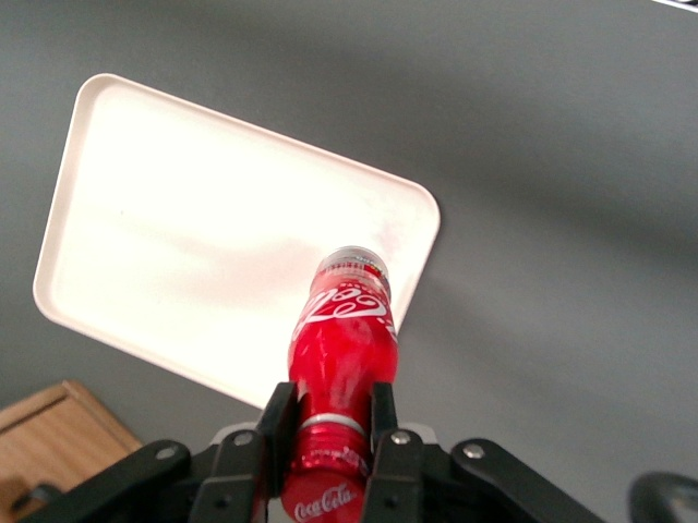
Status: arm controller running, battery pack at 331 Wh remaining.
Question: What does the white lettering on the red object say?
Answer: The white lettering says Coca-Cola.

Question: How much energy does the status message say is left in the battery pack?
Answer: The status message says 331 Wh is left.

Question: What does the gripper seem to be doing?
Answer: It seems to be holding a red bottle over or near a pale tray, perhaps to place it there or having just picked it up.

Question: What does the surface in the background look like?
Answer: It is a plain, smooth grey surface.

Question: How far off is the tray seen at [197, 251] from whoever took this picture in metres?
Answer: 0.41 meters.

